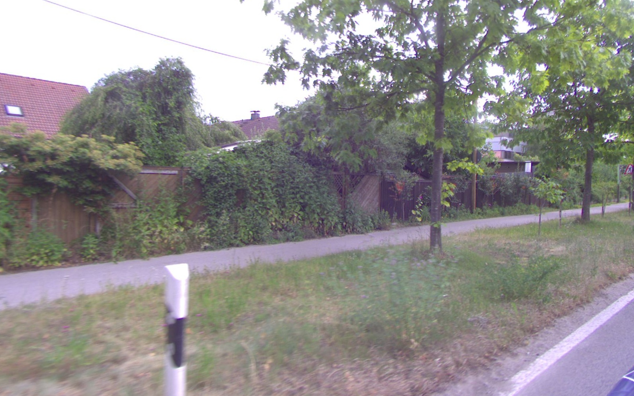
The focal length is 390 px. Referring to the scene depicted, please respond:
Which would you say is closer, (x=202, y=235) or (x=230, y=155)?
(x=202, y=235)

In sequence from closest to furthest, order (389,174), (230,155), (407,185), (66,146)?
(66,146)
(230,155)
(389,174)
(407,185)

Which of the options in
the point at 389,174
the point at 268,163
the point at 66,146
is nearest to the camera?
the point at 66,146

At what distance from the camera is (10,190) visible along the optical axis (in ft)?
25.1

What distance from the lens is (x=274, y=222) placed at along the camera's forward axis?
37.2ft

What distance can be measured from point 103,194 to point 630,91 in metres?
15.8

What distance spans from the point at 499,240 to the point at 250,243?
238 inches

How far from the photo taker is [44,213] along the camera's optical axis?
7.99 metres

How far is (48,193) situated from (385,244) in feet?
23.4

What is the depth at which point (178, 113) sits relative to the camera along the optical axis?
12017mm

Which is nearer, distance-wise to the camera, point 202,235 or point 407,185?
point 202,235

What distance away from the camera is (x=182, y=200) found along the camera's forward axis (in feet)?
32.2

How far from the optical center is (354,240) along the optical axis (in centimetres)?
1049

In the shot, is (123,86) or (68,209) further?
(123,86)

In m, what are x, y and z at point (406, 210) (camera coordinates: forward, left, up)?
(15.58, -3.55, -0.47)

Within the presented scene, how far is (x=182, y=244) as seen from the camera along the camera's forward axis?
8868 mm

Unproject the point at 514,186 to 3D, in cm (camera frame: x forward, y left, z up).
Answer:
(2086, -1057, 58)

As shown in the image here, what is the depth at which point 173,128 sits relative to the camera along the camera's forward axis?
1187 cm

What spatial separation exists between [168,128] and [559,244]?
1073 cm

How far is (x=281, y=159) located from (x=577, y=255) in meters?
7.68

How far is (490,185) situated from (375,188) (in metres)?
7.78

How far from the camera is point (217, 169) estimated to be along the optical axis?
1001 cm

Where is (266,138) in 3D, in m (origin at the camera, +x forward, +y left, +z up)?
(11.87, 1.51, 1.75)
